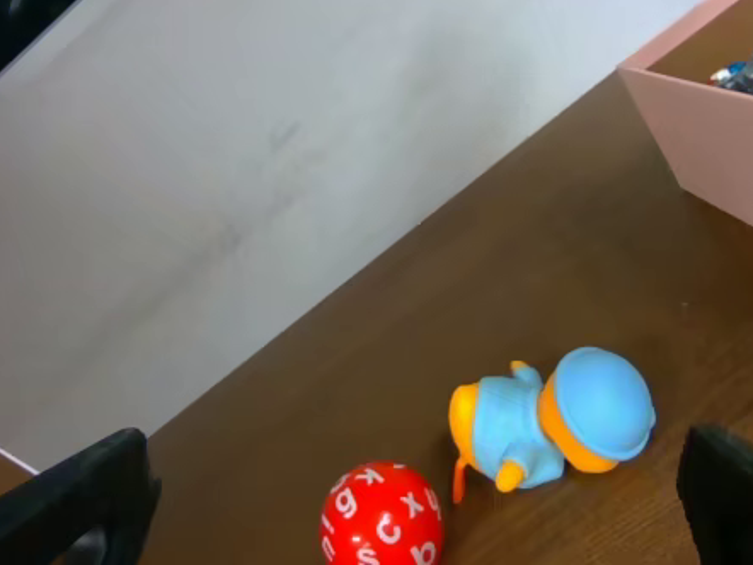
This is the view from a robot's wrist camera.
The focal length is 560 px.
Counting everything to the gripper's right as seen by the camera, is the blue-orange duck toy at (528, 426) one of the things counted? yes
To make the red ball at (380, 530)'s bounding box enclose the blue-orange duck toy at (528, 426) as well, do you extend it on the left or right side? right
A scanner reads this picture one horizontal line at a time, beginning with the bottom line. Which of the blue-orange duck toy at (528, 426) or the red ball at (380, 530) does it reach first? the red ball
